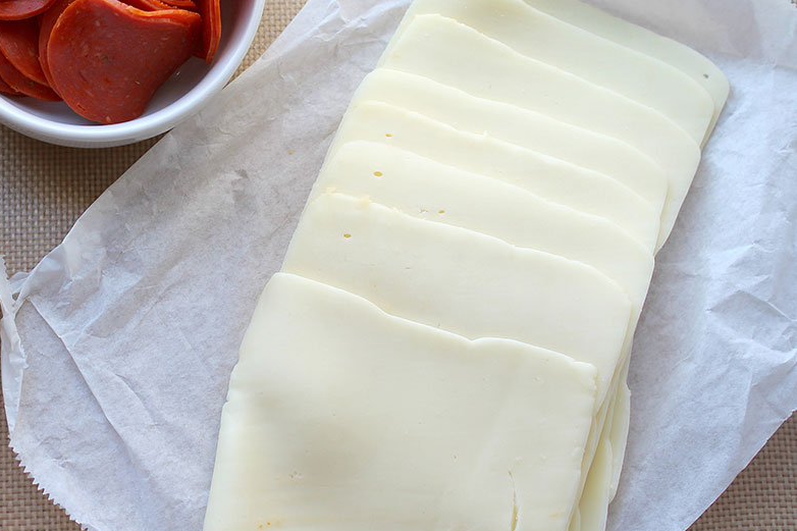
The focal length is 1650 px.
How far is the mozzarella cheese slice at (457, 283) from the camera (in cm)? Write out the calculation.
Endpoints: (303, 220), (624, 347)
Physical size ≈ 9.5 cm
Size in the image = √((624 − 303)² + (347 − 220)²) = 345 px
Depth = focal length × physical size / size in the image = 1650 × 9.5 / 345 = 45.4 cm
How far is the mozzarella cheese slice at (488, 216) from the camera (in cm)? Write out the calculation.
Endpoints: (326, 160), (652, 272)
Physical size ≈ 9.6 cm
Size in the image = √((652 − 326)² + (272 − 160)²) = 345 px
Depth = focal length × physical size / size in the image = 1650 × 9.6 / 345 = 45.9 cm
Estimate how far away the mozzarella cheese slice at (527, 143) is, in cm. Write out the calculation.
Endpoints: (381, 69), (665, 210)
Physical size ≈ 9.0 cm
Size in the image = √((665 − 381)² + (210 − 69)²) = 317 px
Depth = focal length × physical size / size in the image = 1650 × 9.0 / 317 = 46.8 cm
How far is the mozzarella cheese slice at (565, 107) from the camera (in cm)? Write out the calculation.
Endpoints: (402, 23), (681, 205)
Physical size ≈ 9.6 cm
Size in the image = √((681 − 402)² + (205 − 23)²) = 333 px
Depth = focal length × physical size / size in the image = 1650 × 9.6 / 333 = 47.6 cm
